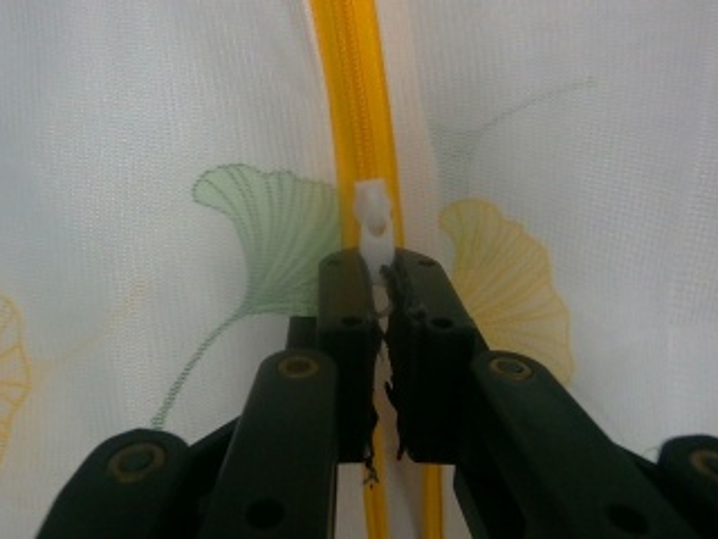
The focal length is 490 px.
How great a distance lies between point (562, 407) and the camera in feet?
0.216

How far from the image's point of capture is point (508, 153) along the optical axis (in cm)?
14.0

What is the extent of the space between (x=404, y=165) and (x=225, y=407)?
0.253ft

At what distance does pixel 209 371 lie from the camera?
11.9 centimetres

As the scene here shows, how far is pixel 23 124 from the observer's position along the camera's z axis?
0.364 ft

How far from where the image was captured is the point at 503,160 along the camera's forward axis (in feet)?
0.458

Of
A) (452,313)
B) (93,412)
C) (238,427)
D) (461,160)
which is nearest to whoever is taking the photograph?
(238,427)

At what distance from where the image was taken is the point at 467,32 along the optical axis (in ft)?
0.454

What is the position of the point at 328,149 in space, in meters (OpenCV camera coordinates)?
(-0.007, -0.028, 0.113)

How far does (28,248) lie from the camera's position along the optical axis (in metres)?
0.110

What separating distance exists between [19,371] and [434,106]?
0.125 meters

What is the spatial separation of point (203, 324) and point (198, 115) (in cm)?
5.3

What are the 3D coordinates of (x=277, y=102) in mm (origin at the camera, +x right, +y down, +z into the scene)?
(-22, -44, 128)

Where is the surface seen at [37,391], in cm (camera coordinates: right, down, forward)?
(-7.5, 2.9, 10.9)

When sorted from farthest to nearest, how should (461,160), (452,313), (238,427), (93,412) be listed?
(461,160), (93,412), (452,313), (238,427)

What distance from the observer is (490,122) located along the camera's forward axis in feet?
0.456

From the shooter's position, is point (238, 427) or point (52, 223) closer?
point (238, 427)

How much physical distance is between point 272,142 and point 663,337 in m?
0.123

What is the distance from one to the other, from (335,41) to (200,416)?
9.4 centimetres

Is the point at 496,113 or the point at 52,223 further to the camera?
the point at 496,113

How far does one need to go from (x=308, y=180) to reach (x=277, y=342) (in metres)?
0.039

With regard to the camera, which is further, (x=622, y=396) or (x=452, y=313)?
(x=622, y=396)

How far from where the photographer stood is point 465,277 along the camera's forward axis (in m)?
0.138
